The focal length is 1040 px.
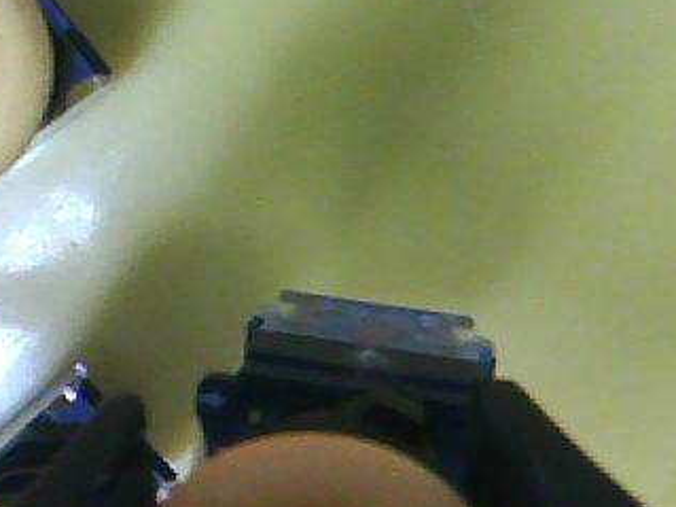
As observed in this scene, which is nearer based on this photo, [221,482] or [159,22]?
[221,482]

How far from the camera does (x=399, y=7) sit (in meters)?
0.21

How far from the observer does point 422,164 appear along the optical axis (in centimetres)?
21.7

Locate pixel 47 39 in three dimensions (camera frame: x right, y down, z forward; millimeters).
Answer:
(-39, -29, 138)

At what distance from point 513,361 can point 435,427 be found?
0.376 ft

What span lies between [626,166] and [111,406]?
145 mm

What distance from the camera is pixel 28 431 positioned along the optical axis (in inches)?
7.15

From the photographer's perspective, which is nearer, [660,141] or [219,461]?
[219,461]

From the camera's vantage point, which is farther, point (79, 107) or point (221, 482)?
point (79, 107)

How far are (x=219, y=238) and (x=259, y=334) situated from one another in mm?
95

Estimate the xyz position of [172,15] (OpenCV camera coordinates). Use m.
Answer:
(-0.033, -0.048, 0.207)

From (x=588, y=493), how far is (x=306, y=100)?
0.14 m

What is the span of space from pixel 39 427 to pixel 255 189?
0.06 metres

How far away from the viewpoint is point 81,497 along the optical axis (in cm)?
9.0

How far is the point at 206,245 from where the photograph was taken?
21.4cm

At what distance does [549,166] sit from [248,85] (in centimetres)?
6.6

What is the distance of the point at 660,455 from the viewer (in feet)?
0.76

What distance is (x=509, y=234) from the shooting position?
0.22 metres

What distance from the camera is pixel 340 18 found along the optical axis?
0.21 meters

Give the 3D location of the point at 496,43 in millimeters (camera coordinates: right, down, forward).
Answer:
(33, -44, 216)

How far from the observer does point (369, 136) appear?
8.48 inches
